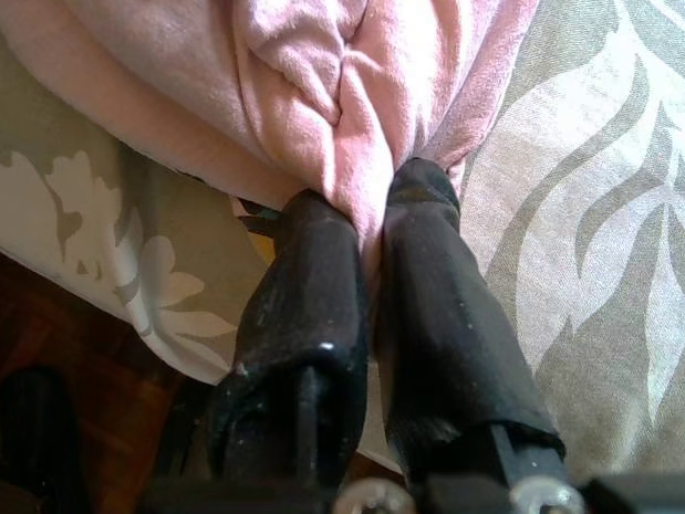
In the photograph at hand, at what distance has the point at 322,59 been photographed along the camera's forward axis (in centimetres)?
7.6

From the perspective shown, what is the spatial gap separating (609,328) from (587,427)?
0.029 m

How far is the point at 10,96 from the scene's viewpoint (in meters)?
0.095

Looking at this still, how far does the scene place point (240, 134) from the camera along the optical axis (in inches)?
3.20

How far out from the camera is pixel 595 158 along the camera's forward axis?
0.106 metres

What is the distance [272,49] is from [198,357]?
0.323 feet

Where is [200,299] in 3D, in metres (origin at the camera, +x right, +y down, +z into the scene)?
(-0.040, 0.012, 0.125)

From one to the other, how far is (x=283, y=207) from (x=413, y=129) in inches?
1.20

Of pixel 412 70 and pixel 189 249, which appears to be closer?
pixel 412 70

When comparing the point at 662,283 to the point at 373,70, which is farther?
the point at 662,283

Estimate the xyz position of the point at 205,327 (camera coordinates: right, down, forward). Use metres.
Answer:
(-0.041, 0.021, 0.131)

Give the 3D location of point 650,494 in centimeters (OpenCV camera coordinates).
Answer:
(3.7, 2.9, 5.3)

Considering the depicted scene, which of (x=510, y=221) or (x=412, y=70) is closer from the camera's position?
(x=412, y=70)

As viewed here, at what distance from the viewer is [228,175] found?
0.095 metres

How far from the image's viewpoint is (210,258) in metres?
0.110

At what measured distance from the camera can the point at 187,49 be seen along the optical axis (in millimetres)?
71

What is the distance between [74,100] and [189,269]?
0.047m

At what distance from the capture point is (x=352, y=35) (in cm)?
8.1

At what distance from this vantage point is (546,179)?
107mm

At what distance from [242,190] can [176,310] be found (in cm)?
5.2
